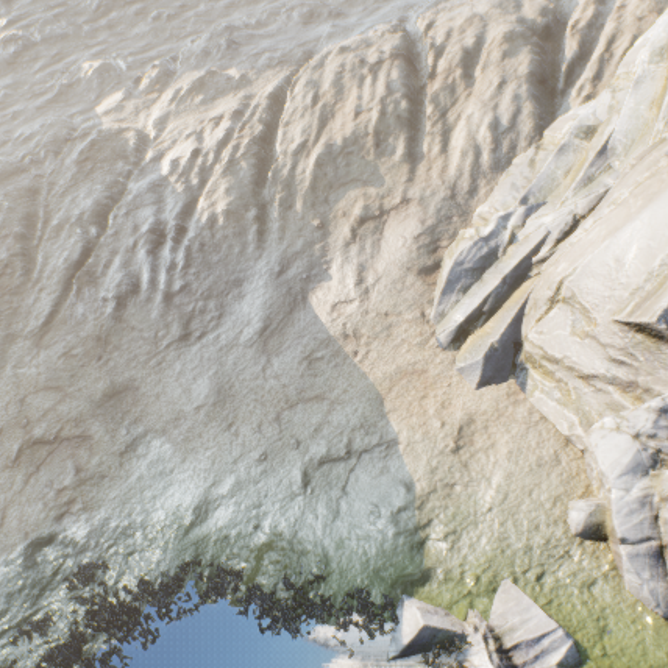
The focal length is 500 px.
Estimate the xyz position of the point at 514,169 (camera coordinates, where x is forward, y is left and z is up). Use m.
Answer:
(23.49, -7.74, 7.15)

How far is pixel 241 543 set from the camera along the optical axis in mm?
14672

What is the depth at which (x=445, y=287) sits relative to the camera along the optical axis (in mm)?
20440

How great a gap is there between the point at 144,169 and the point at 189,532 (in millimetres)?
27188

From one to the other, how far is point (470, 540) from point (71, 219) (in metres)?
31.1

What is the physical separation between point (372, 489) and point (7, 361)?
20.8m

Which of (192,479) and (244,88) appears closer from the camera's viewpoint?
(192,479)

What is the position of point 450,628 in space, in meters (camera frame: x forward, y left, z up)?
(10.87, -2.47, -6.41)

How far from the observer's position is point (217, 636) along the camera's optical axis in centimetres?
1233

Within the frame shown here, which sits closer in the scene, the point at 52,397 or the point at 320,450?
the point at 320,450

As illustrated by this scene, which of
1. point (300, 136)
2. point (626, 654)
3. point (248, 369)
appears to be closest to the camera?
point (626, 654)

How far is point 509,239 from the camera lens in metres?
20.0

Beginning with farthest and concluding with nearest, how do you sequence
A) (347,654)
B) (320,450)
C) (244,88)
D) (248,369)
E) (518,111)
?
(244,88), (518,111), (248,369), (320,450), (347,654)

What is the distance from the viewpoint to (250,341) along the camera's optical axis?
22398 mm

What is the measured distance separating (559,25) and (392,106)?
33.9 feet

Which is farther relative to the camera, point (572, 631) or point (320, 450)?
point (320, 450)

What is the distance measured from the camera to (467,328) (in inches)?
731

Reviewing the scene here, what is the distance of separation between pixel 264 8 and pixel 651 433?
64.7 meters

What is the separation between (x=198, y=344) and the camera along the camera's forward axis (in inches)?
917

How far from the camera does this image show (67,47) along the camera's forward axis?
63.3 m

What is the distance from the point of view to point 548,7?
103ft

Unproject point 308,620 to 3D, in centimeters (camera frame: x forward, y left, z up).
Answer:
(1214, 68, -719)

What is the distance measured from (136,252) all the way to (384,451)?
1960 centimetres
